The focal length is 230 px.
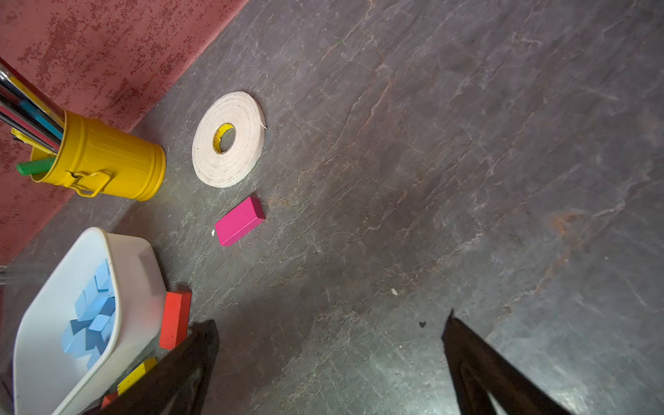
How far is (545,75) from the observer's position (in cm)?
18.3

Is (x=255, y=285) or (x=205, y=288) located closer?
(x=255, y=285)

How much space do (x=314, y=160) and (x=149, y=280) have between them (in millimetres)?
257

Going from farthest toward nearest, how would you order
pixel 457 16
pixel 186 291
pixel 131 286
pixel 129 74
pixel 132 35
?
pixel 129 74
pixel 132 35
pixel 186 291
pixel 131 286
pixel 457 16

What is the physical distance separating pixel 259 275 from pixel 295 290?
48 mm

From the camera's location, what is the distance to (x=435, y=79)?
0.715 ft

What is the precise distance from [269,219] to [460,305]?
7.90 inches

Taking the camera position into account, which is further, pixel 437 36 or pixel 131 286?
pixel 131 286

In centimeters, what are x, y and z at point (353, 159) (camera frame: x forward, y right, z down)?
(23.9, 2.6, -4.2)

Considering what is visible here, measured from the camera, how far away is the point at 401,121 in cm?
22.5

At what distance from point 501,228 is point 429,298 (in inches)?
2.95

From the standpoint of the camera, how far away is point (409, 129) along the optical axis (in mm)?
220

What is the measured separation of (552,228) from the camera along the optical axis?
16.5 cm

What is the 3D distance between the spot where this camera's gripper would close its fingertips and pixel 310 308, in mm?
143

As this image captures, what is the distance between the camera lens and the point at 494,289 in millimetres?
172

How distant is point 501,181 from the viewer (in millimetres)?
183

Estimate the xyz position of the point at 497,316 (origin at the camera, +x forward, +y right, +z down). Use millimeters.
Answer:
(169, 124, 77)

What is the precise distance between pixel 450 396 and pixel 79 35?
1.893ft

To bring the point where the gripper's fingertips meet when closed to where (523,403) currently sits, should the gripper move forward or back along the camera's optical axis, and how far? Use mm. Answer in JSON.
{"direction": "back", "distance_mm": 36}

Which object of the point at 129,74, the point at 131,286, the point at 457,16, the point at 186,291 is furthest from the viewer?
the point at 129,74

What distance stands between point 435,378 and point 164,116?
0.50 metres

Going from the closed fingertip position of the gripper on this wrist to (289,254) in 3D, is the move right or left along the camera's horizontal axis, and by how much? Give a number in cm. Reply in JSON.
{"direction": "left", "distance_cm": 4.1}

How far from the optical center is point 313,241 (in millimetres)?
241

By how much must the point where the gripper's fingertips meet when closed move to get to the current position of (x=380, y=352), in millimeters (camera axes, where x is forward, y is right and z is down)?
(101, 44, 67)

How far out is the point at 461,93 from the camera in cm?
20.7

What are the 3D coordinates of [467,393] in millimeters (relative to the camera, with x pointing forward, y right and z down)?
(82, 50, 63)

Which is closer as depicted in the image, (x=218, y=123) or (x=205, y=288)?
(x=205, y=288)
